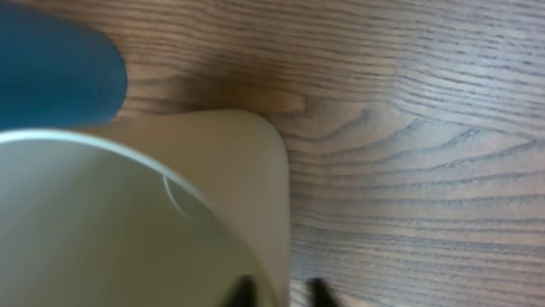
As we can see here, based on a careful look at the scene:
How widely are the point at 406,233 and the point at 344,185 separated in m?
0.05

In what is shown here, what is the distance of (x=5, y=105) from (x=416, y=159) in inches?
8.32

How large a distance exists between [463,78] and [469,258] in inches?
4.30

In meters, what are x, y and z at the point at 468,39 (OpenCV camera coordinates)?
(0.109, -0.063, 0.200)

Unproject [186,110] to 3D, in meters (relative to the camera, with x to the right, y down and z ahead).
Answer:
(-0.057, -0.028, 0.245)

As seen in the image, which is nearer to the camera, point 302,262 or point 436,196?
point 436,196

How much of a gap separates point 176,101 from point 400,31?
0.15 m

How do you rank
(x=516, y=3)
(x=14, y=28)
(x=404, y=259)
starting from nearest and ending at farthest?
(x=14, y=28) → (x=516, y=3) → (x=404, y=259)

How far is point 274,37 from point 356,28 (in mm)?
49

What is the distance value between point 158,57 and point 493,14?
0.20 metres

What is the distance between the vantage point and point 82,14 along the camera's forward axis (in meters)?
0.25

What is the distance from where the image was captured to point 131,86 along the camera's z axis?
9.92 inches

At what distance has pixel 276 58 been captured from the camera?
0.741 feet

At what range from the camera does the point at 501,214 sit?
8.27 inches

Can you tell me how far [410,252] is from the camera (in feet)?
0.74

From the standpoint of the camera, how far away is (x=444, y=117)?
20.9 centimetres

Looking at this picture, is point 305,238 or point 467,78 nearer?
point 467,78

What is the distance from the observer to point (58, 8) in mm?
254

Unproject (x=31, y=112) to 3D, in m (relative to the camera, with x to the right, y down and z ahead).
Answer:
(-0.115, -0.019, 0.178)

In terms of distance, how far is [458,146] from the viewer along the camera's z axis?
0.21 meters

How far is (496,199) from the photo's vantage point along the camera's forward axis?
0.687 feet

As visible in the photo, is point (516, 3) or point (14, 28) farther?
point (516, 3)

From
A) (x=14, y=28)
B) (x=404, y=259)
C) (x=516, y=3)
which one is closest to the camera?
(x=14, y=28)
